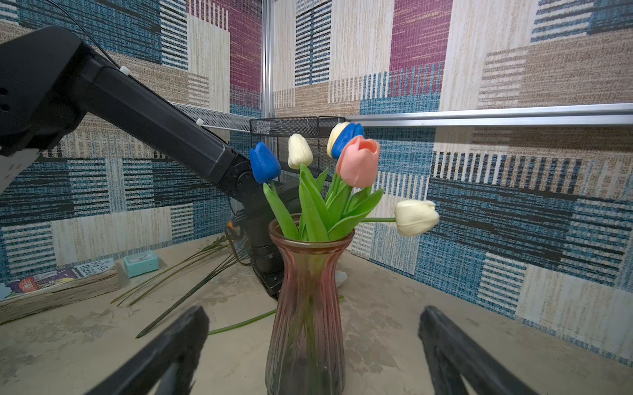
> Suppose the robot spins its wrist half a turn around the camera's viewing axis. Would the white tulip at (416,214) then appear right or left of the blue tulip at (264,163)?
left
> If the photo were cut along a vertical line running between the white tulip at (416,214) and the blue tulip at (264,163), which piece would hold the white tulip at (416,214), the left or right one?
right
